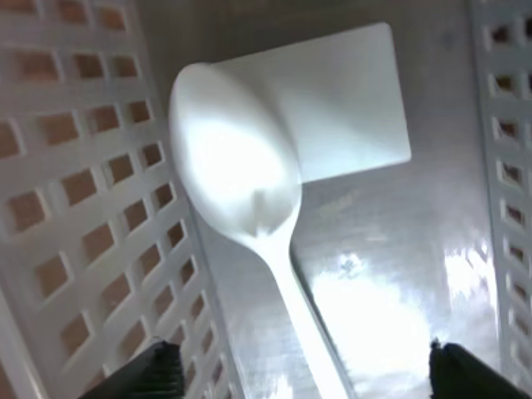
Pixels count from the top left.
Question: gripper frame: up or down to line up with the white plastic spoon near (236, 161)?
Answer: Up.

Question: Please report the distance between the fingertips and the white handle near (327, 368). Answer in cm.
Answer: 8.7 cm.

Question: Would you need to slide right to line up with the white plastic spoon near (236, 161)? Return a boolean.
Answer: False

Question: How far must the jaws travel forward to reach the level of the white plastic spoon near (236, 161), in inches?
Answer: 2.4 in.

